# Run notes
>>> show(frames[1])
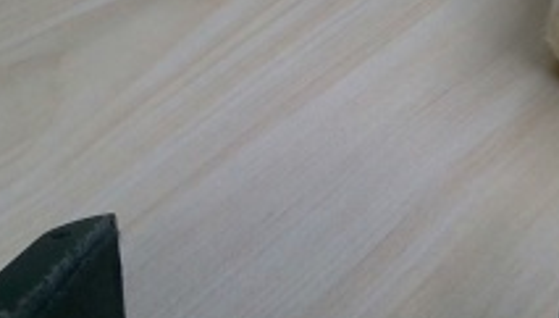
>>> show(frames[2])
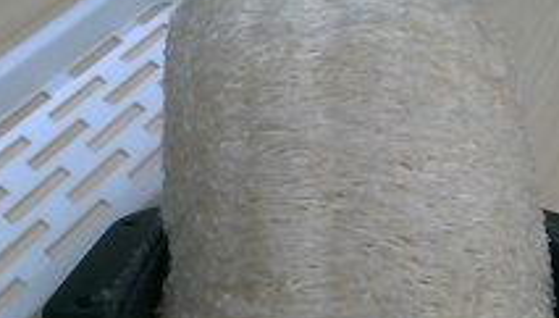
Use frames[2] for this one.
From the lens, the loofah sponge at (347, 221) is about 55 mm away.
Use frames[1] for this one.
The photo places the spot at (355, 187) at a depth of 151 mm.
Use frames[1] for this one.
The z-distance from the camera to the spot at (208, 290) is 135 mm.
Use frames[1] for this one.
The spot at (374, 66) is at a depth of 175 mm.
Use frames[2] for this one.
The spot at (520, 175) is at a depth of 66 mm.
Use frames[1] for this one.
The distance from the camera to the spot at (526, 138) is 160 mm.
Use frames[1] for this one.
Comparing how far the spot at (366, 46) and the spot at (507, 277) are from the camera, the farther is the spot at (366, 46).
